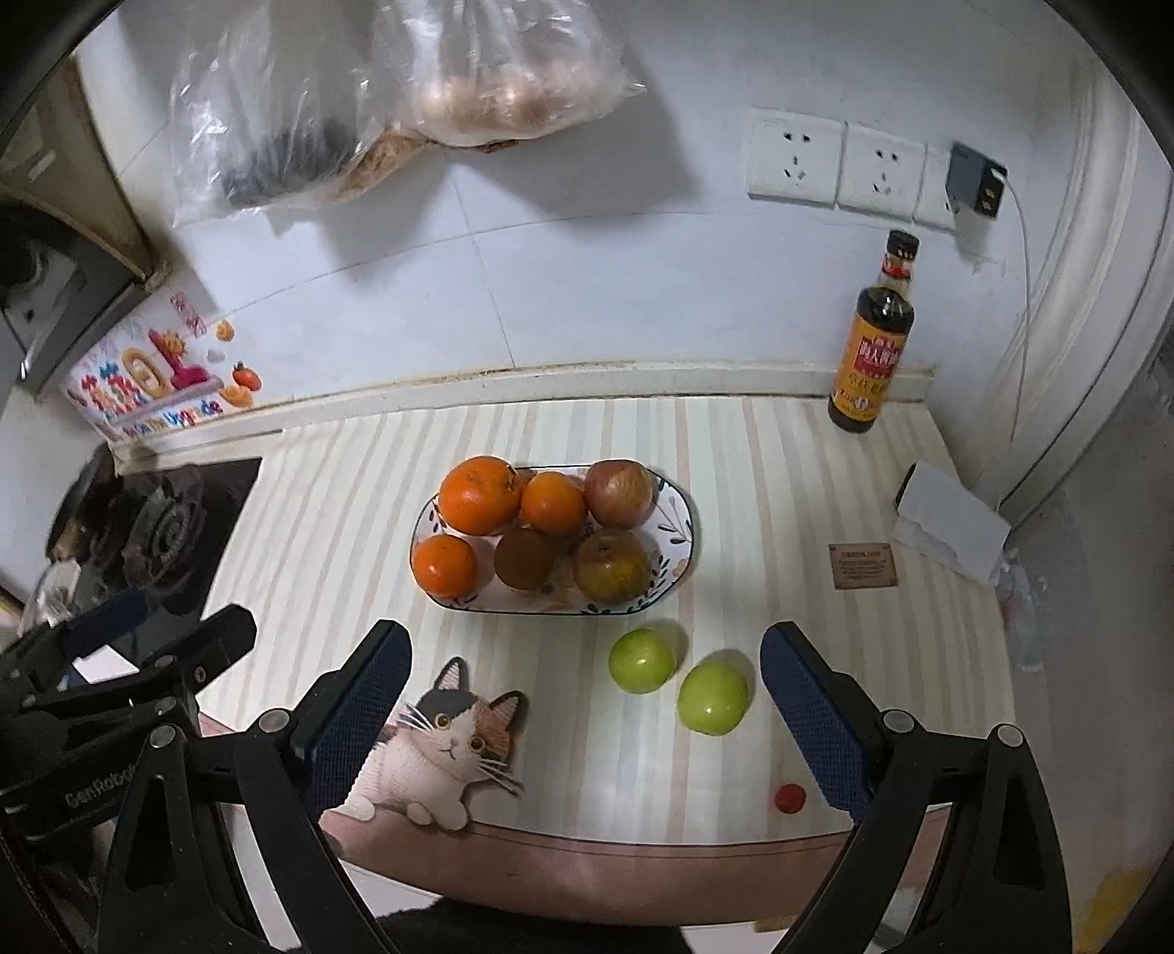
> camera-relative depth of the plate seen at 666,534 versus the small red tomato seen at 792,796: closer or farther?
Farther.
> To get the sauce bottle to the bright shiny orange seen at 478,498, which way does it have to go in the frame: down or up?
Down.
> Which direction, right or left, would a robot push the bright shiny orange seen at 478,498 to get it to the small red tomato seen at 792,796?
Right.
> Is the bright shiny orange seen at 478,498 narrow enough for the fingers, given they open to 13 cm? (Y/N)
Y.
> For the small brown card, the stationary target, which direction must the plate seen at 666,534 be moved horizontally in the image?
Right.
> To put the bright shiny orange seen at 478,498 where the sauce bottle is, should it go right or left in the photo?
Right.
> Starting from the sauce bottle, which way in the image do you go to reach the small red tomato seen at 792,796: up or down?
Down.
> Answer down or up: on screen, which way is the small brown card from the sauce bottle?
Down.
